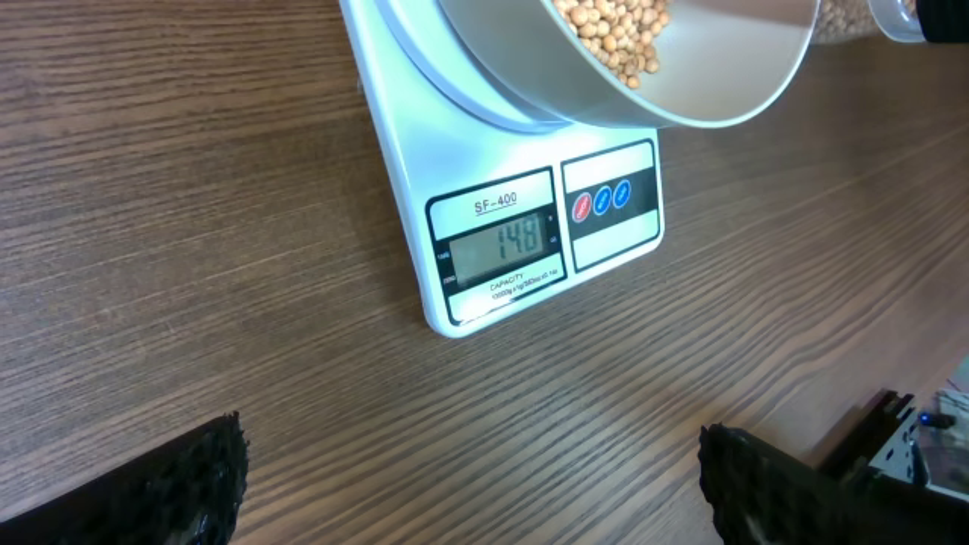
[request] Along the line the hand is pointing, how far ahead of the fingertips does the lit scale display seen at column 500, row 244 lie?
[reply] The fingertips would come level with the lit scale display seen at column 500, row 244 after a forward move of 12.7 cm.
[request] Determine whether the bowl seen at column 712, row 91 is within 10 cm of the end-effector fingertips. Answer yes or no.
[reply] No
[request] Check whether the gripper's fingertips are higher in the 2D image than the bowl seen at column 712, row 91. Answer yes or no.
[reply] No.
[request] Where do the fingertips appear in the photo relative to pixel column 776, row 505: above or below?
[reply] The fingertips appear above pixel column 776, row 505 in the photo.
